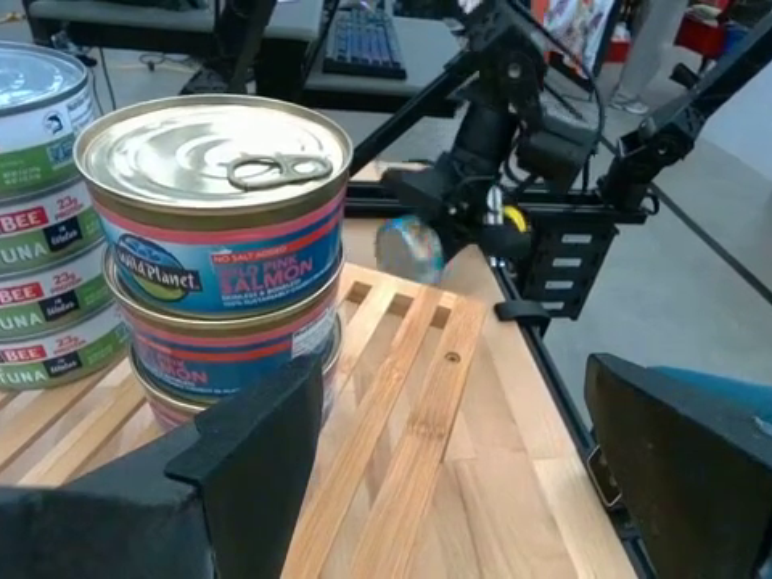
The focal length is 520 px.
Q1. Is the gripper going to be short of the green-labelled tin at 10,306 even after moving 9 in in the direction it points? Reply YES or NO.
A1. NO

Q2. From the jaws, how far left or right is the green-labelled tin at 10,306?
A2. left by 0.168 m

